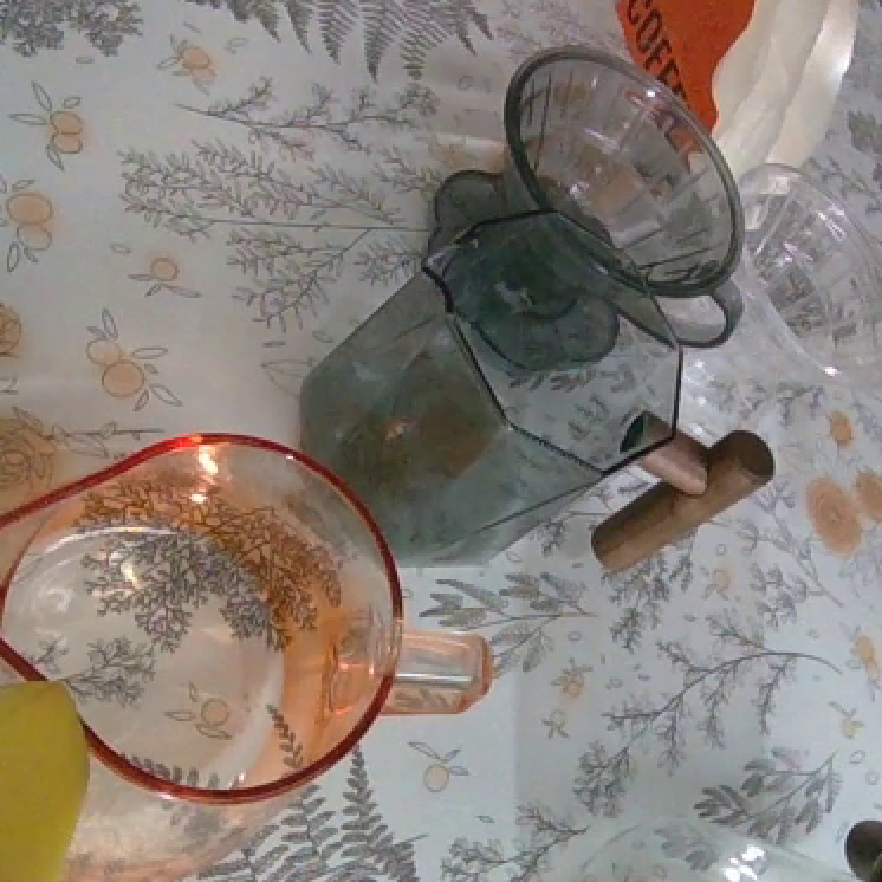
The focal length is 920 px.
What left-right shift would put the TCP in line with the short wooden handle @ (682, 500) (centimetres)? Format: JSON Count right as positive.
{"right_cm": 5.1}
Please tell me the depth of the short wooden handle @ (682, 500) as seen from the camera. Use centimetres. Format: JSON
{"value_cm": 30.2}
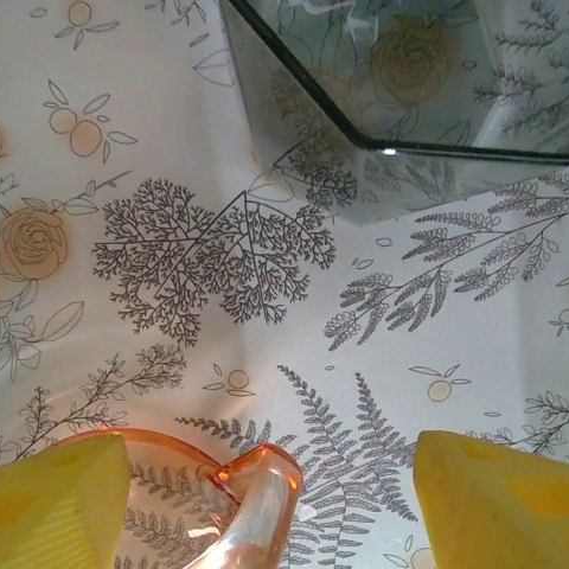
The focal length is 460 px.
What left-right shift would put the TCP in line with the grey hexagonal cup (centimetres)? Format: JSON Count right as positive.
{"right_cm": 5.4}
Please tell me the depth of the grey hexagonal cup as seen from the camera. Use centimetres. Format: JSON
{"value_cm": 15.7}
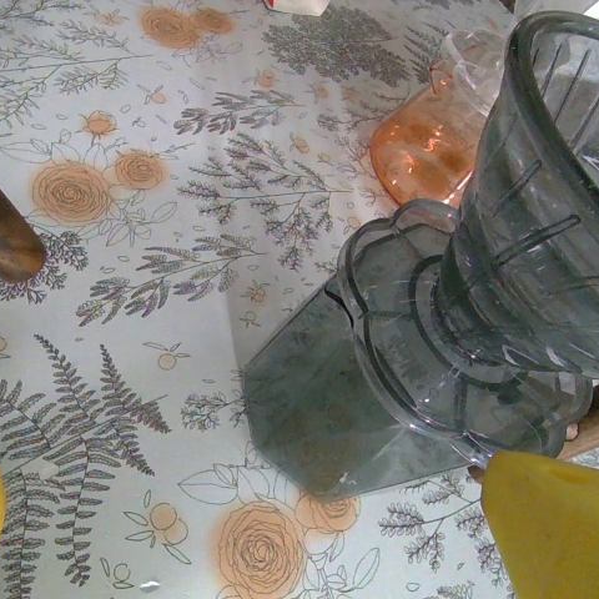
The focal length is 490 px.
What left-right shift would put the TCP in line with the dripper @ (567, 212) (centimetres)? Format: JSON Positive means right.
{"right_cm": 5.6}
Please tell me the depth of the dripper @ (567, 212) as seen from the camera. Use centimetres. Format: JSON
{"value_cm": 8.4}
